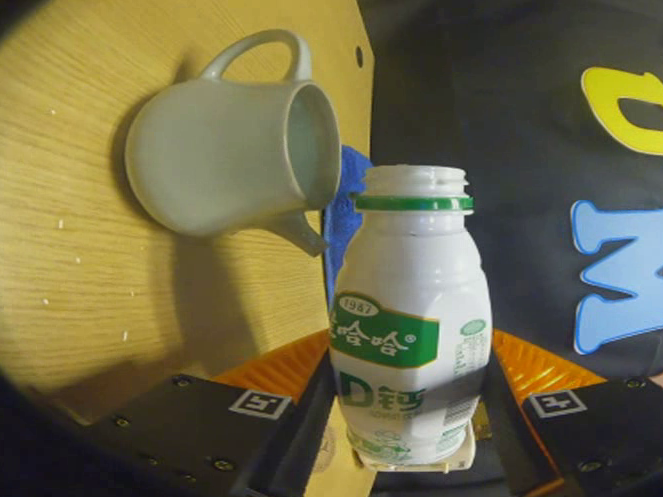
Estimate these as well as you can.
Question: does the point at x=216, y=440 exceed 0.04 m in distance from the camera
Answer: Yep

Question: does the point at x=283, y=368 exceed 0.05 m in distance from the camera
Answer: Yep

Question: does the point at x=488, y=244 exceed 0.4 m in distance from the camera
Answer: Yep

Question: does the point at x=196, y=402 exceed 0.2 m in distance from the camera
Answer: Nope

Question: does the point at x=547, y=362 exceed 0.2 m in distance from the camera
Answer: Nope

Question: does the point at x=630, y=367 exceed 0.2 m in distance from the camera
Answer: Yep

